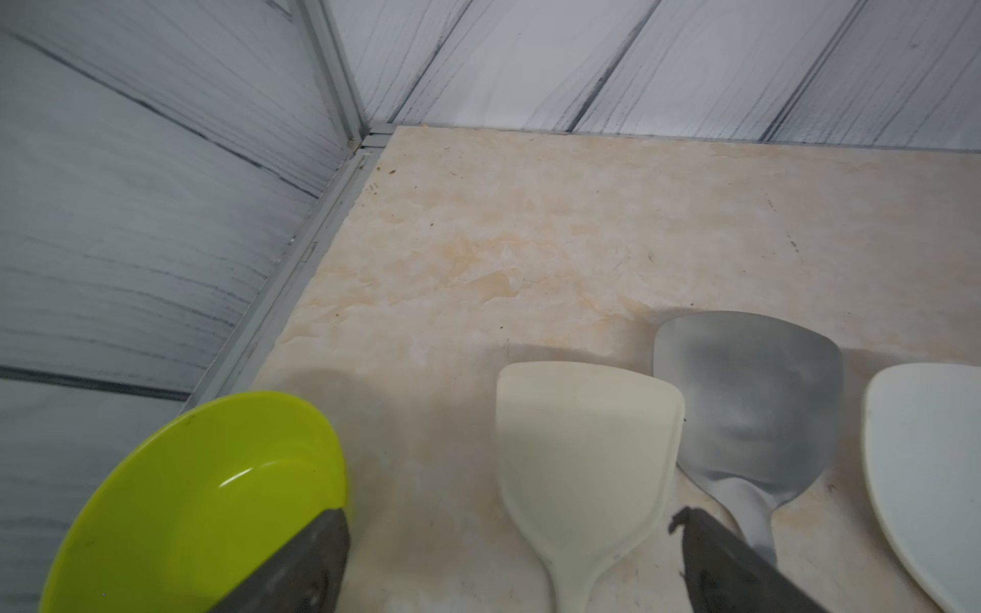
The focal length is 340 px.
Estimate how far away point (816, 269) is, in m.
0.279
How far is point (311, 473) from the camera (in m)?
0.194
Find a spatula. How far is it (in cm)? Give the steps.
Location: (587, 420)
Opposite edges: (499, 485), (666, 491)
Size in pixels = sqrt((666 - 499)^2 + (491 - 485)^2) = 167 px
Real size ≈ 8.1 cm
Distance = focal length * real size / size in pixels = 340 * 8.1 / 167 = 16.5 cm
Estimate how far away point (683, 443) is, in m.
0.182
